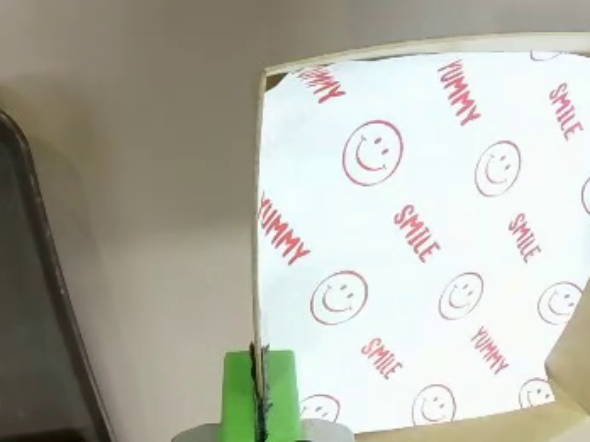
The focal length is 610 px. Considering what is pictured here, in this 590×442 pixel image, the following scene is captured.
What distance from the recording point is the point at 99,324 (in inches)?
14.03

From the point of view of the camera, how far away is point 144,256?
13.65 inches

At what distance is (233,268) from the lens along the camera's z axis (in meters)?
0.361

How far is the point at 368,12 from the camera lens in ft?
1.053

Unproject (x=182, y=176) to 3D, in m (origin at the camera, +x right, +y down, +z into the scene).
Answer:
(-0.062, -0.024, 0.334)

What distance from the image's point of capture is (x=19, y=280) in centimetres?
33.2

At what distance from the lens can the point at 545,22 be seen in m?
0.344

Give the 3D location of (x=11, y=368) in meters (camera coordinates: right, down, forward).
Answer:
(-0.177, 0.094, 0.350)

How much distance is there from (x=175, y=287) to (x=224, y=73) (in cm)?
12.8

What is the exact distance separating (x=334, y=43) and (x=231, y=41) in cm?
5.7

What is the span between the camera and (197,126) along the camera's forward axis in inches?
12.81

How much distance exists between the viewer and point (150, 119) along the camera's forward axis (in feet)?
1.046

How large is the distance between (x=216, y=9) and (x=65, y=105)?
3.73 inches

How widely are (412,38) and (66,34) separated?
19.1cm

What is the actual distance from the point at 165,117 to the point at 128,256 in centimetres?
8.4

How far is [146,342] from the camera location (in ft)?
1.205

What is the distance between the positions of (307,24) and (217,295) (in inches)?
6.54

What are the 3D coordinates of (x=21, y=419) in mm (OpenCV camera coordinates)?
(-179, 132, 364)
